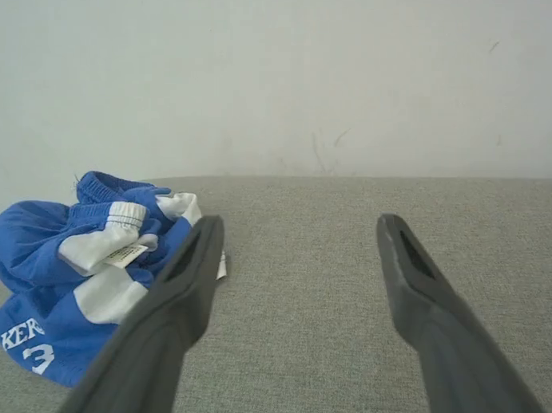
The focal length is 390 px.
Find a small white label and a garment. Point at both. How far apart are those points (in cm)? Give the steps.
Small white label: pixel (126, 253), depth ~ 27.6 cm
Garment: pixel (77, 288), depth ~ 26.2 cm
Difference across the image ~ 3.4 cm
Depth difference = 27.6 - 26.2 = 1.4 cm
Distance = sqrt(difference across the image**2 + depth difference**2) = sqrt(3.4**2 + 1.4**2) = 3.7 cm
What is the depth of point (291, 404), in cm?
22.6
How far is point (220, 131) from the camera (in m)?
0.624
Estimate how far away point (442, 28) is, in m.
0.490
